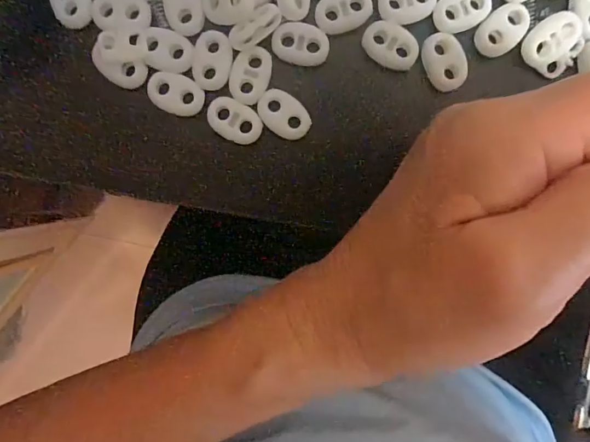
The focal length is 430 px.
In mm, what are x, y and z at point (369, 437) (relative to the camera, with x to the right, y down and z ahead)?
(37, 108, 215)

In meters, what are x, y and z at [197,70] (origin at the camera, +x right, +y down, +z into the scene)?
(-0.038, -0.059, 0.168)

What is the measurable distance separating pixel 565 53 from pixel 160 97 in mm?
160

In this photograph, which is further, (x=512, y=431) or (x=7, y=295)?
(x=7, y=295)

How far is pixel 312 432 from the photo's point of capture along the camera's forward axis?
0.215 m

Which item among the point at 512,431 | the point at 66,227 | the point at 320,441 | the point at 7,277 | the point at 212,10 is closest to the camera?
the point at 212,10

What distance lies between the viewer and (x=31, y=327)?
0.802 m

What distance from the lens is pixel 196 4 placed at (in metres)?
0.167

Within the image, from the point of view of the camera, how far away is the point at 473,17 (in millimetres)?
168

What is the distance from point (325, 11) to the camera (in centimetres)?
16.7

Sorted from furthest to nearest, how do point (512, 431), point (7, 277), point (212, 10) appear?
point (7, 277), point (512, 431), point (212, 10)

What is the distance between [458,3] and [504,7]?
0.019 metres

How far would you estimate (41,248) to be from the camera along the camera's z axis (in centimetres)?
76.8

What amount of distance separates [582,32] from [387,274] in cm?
13.0

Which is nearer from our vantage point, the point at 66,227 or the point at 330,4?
the point at 330,4

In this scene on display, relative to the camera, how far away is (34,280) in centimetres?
76.3

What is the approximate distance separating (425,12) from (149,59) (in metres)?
0.110

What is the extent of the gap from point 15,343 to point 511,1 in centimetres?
89.6

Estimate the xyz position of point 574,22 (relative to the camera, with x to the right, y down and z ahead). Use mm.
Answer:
(106, -76, 164)

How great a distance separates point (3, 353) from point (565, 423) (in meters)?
0.912

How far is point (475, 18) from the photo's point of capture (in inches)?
6.64

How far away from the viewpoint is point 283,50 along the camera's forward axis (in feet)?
0.553

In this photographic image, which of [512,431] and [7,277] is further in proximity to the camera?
[7,277]
